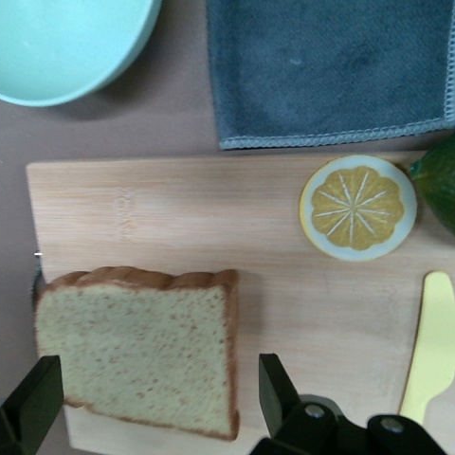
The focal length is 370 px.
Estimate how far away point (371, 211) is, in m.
0.20
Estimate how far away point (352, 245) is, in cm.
20.3
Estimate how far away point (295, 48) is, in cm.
19.3
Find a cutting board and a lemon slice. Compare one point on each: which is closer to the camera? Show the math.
Cutting board: at (337, 319), depth ≈ 22.0 cm
Lemon slice: at (358, 199), depth ≈ 19.6 cm
Compare the depths: 19.6 < 22.0
Closer to the camera: lemon slice
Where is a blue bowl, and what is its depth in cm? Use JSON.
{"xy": [34, 52], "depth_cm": 21.5}
